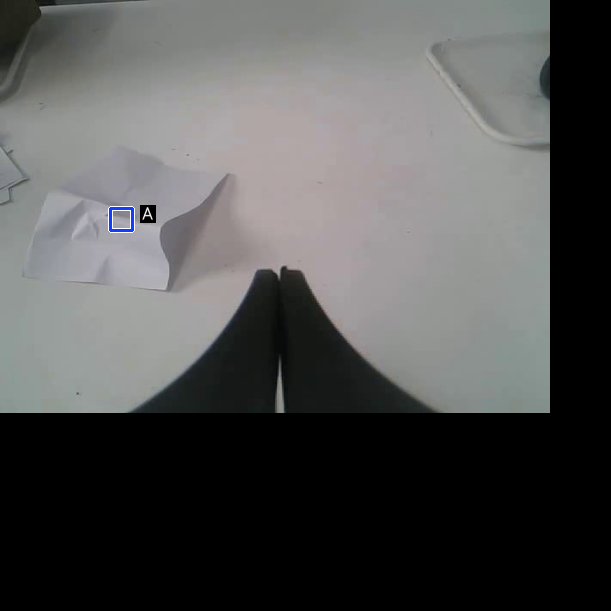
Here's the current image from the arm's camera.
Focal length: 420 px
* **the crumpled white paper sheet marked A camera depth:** 0.286 meters.
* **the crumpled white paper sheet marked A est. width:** 0.109 meters.
